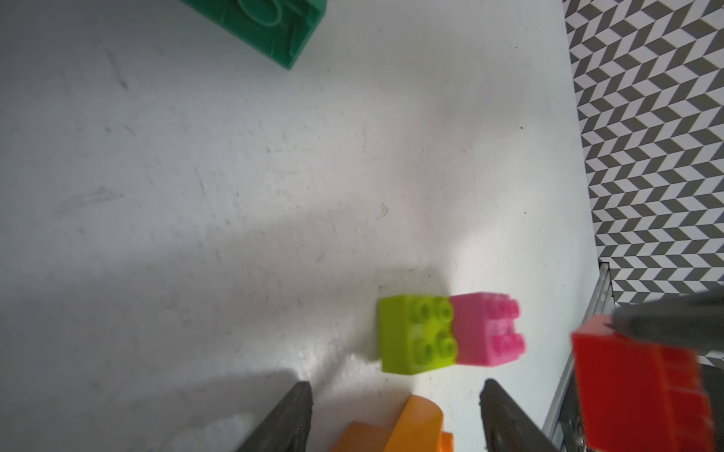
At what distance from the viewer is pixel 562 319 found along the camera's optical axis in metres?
0.316

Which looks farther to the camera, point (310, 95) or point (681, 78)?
point (681, 78)

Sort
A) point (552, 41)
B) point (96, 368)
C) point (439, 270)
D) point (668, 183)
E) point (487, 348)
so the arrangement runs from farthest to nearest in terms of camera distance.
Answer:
point (668, 183) → point (552, 41) → point (439, 270) → point (487, 348) → point (96, 368)

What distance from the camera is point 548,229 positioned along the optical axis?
0.995ft

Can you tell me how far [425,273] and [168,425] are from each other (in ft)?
0.392

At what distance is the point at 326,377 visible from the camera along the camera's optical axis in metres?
0.104

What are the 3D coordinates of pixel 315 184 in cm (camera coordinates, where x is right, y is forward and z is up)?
(-2.8, 10.4, 2.3)

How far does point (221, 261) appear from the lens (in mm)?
81

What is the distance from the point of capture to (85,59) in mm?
64

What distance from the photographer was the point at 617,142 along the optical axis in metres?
0.477

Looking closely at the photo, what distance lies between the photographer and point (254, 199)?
8.9cm

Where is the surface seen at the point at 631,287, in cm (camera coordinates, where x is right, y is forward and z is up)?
(52.4, 53.5, -8.6)

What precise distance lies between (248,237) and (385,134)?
8.5 centimetres

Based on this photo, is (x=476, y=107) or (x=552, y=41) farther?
(x=552, y=41)

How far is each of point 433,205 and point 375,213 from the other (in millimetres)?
49

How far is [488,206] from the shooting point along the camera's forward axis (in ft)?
0.674

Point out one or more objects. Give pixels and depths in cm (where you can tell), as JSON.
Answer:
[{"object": "orange brick", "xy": [411, 427]}, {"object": "loose lime green brick", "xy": [414, 333], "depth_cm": 11.4}, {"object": "pink brick", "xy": [486, 328], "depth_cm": 12.3}]

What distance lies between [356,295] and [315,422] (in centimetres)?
4.9
